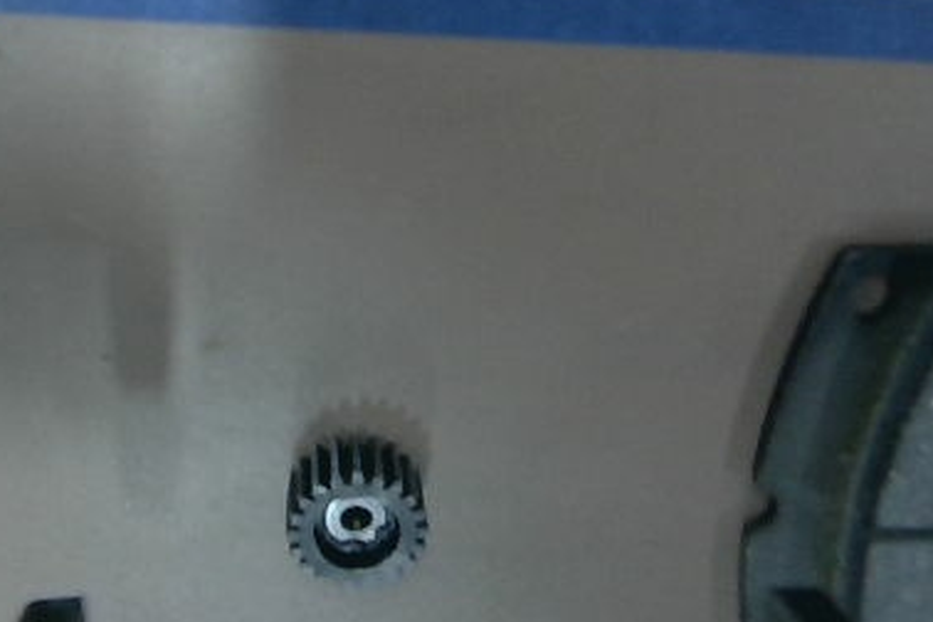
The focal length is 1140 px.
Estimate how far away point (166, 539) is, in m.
0.186
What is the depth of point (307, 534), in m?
0.174
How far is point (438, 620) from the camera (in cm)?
19.4
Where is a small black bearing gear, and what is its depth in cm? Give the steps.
Location: (354, 504)
Endpoints: (357, 435), (357, 581)
Span in the image = 581 - 435 = 146 px
Physical span: about 2.2 cm
Distance = focal length * physical span / span in the image = 1140 * 2.2 / 146 = 17.2 cm
